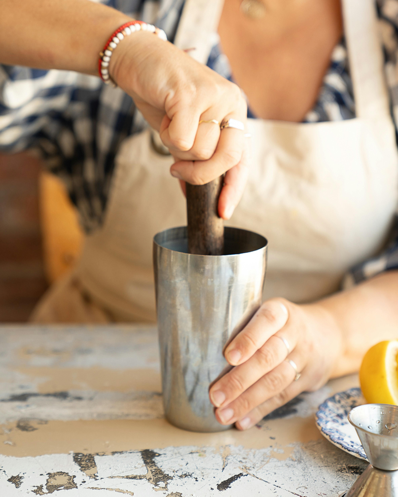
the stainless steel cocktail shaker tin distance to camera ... 21.5 in
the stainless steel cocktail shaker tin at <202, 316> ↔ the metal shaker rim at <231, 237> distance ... 4.0 in
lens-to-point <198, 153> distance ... 21.8 in
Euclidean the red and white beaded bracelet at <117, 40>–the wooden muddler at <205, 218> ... 6.3 in
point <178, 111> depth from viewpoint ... 21.4 in
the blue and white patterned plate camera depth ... 22.3 in
